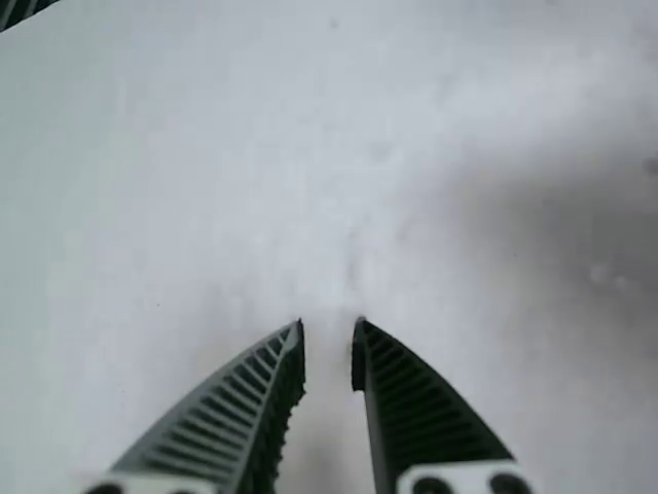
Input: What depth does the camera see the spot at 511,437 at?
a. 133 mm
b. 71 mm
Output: a.
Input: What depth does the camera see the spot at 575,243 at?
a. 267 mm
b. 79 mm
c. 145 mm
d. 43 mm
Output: c.
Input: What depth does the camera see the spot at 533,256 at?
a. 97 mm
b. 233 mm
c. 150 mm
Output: c.
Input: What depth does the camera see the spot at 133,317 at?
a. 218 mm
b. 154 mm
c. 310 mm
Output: a.
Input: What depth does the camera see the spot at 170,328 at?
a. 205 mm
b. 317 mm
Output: a.
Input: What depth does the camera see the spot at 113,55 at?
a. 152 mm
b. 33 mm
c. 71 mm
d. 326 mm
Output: d.
